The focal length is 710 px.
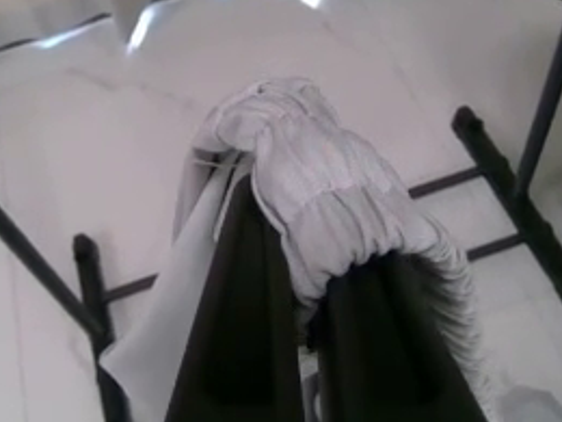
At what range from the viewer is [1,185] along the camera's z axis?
4.361 ft

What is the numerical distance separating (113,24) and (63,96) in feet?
0.70

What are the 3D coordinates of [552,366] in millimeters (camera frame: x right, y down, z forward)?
(392, 226, 1044)

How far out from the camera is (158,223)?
1.24m

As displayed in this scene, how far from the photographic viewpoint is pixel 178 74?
1.43 meters

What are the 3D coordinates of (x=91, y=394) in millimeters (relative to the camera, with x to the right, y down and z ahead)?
(-296, 288, 1083)

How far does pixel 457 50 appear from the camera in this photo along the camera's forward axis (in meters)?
1.39

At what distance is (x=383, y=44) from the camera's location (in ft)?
4.67

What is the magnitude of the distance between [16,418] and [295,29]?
0.92 metres

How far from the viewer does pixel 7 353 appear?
113.6 centimetres

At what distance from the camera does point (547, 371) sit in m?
1.04

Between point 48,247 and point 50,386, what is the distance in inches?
10.42

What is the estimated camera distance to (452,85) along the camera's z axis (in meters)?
1.34

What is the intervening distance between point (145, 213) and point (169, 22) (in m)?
0.48

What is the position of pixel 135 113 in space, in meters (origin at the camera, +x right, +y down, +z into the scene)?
(-0.292, -0.195, 1.391)

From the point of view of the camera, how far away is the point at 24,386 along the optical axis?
1.10m
